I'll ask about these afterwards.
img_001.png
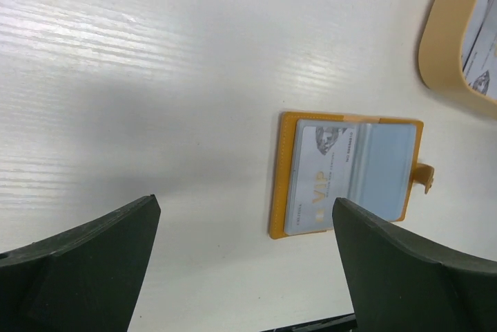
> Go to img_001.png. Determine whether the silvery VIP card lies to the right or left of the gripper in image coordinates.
right
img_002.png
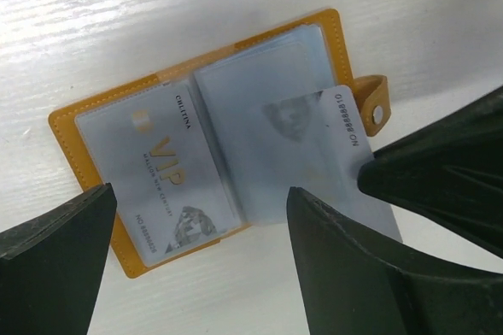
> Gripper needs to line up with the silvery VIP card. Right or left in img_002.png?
left
